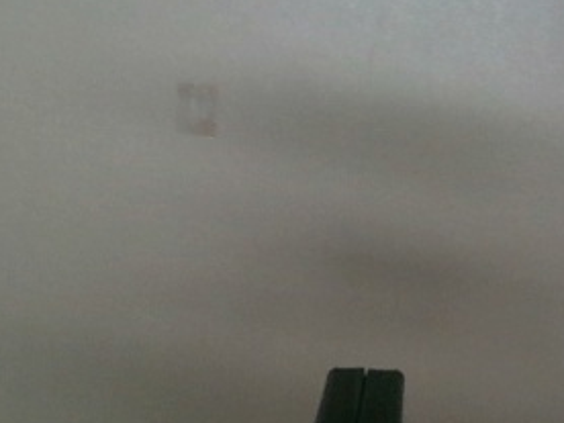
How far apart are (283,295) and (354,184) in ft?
0.251

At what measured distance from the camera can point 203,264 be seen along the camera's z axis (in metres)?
0.473

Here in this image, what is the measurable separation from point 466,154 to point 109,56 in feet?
0.679

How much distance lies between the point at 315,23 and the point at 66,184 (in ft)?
0.558

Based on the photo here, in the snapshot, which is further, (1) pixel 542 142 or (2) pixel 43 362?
(2) pixel 43 362

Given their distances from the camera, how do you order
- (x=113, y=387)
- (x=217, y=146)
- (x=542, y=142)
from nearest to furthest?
(x=542, y=142) → (x=217, y=146) → (x=113, y=387)

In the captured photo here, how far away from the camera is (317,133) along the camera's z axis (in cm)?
44.4

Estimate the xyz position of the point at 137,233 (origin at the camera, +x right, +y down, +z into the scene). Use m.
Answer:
(-0.080, 0.012, 0.476)

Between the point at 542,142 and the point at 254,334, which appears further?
the point at 254,334

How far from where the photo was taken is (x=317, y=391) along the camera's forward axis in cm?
47.8

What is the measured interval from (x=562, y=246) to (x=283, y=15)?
203mm

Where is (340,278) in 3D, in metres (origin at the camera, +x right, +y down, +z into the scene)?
(0.034, 0.038, 0.460)

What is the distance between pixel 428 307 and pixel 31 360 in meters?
0.234

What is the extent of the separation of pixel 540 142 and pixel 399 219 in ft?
0.296

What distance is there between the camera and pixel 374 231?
0.451 m

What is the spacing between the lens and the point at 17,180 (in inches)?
18.96

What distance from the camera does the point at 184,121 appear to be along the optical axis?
17.96 inches

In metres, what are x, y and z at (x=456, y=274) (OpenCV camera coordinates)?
(0.099, 0.036, 0.448)

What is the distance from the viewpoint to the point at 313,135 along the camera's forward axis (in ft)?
1.459

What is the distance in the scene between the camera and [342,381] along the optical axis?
15.6cm

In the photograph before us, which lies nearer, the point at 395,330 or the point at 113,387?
the point at 395,330

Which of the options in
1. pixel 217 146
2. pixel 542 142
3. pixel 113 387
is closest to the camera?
pixel 542 142

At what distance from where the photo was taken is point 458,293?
450mm
